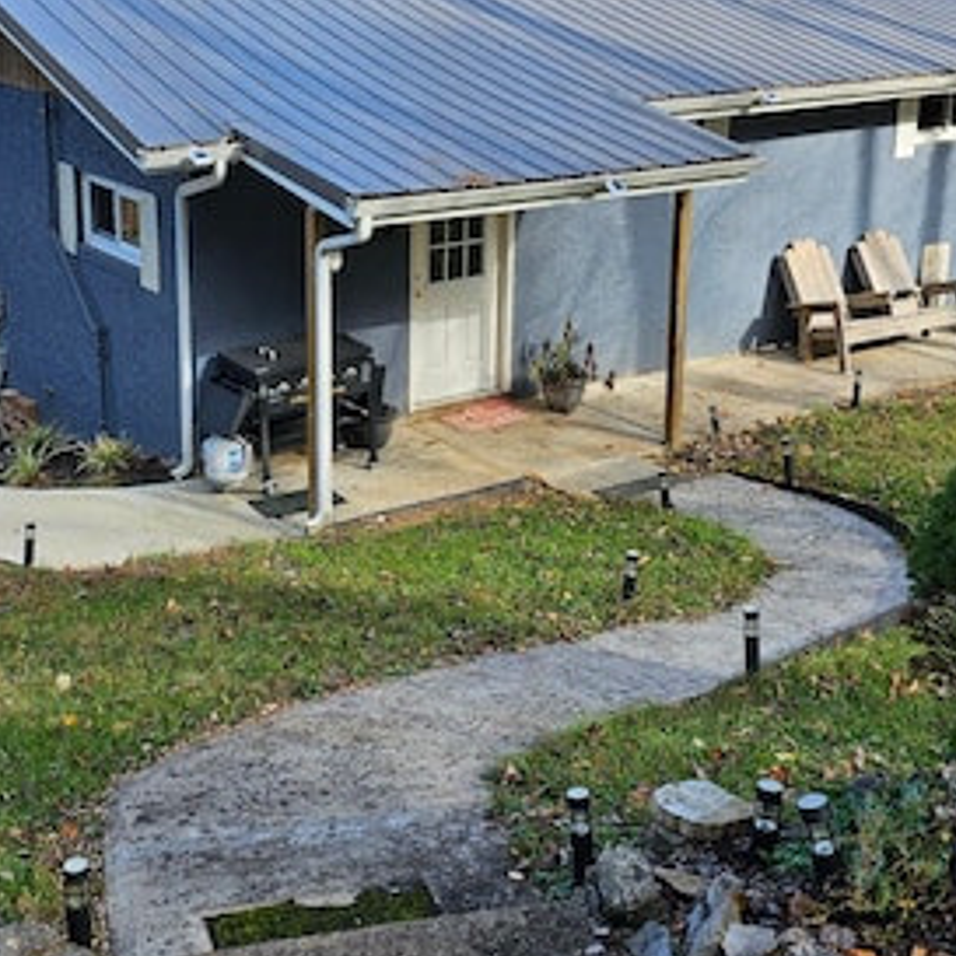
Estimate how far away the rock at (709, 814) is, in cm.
426.2
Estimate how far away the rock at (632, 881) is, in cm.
393.5
